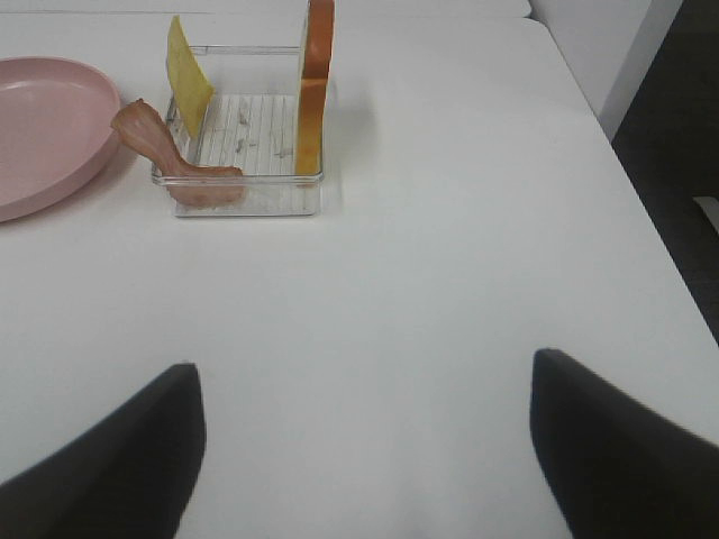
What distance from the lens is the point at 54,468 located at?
79 millimetres

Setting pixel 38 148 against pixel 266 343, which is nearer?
pixel 266 343

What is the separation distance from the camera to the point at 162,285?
42.0cm

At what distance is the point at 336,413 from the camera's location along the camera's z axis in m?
0.359

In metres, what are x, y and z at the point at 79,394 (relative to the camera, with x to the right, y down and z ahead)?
(-0.179, 0.093, 0.363)

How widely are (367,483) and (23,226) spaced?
1.106 ft

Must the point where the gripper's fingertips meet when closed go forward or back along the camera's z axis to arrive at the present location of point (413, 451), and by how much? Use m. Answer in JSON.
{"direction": "forward", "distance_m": 0.224}

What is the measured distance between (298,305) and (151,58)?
361mm

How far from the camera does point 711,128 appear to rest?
174.8cm

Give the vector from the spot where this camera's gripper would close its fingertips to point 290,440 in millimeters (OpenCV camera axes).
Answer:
(-43, 87, 227)

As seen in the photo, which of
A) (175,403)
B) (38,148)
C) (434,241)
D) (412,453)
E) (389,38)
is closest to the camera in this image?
(175,403)

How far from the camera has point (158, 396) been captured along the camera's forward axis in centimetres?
9.9

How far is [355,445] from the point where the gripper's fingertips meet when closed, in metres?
0.243

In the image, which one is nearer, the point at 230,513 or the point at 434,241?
the point at 230,513

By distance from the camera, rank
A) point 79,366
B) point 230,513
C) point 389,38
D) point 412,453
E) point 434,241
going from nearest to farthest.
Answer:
point 230,513 < point 412,453 < point 79,366 < point 434,241 < point 389,38

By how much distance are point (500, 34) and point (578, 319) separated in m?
0.396

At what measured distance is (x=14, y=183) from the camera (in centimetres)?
47.6

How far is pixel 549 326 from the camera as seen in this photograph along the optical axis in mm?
408

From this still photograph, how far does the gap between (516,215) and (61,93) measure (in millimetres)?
446

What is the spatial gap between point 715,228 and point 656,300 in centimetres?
126.8

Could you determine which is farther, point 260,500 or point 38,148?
point 38,148

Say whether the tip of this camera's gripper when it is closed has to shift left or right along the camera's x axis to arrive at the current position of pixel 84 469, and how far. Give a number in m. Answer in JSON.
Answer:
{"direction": "left", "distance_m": 0.038}

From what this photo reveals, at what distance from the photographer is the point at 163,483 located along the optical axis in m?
0.097

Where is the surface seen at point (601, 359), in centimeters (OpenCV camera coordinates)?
(16.8, 7.7, 39.2)

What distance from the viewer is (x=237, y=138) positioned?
0.531 m

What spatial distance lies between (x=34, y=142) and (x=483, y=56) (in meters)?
0.465

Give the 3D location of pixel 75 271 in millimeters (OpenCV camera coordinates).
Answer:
(-213, 17, 426)
